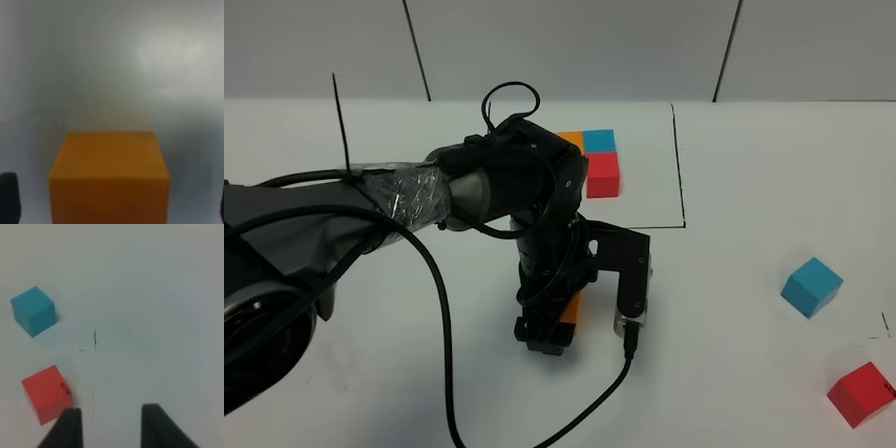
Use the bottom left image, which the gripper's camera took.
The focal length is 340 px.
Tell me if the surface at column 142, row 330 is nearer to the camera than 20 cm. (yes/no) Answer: no
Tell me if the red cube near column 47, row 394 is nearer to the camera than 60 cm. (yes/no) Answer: yes
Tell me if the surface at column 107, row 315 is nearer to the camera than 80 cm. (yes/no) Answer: yes
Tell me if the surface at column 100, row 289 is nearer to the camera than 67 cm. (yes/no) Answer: yes
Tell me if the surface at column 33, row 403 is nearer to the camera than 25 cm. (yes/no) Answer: no
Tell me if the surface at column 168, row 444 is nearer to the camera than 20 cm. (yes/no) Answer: yes
